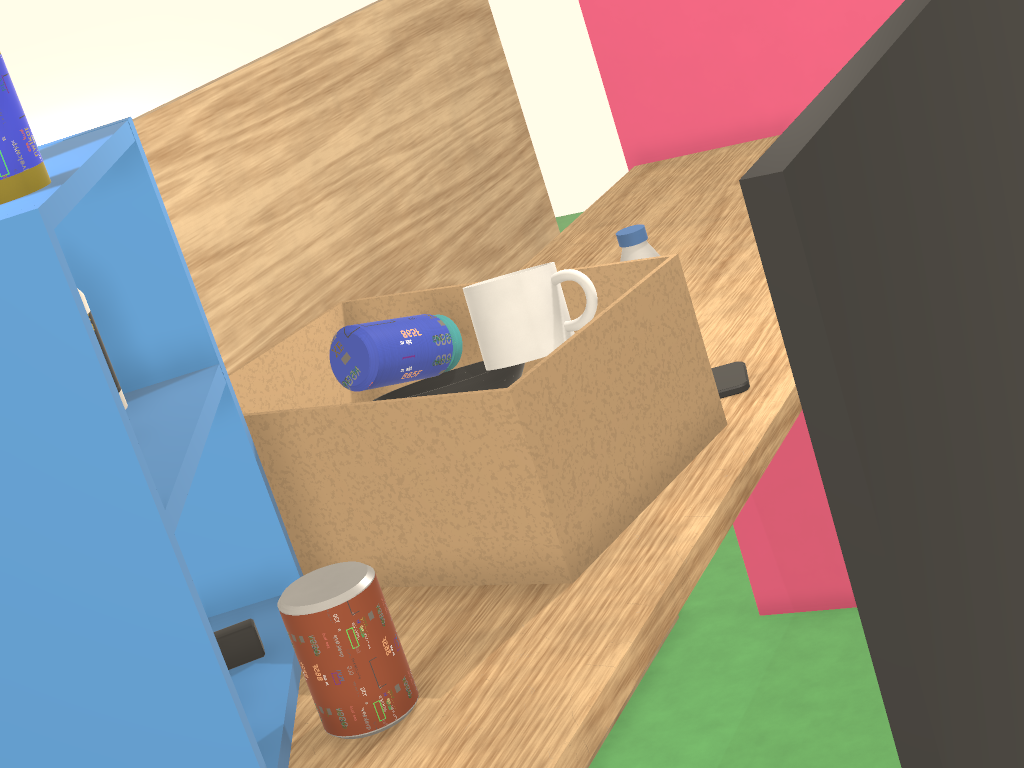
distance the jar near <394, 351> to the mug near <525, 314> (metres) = 0.15
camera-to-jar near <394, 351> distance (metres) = 1.68
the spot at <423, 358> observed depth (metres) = 1.72
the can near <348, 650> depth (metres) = 1.29
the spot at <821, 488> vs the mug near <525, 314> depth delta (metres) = 1.40
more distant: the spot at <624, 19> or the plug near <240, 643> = spot at <624, 19>
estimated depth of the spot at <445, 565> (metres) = 1.52
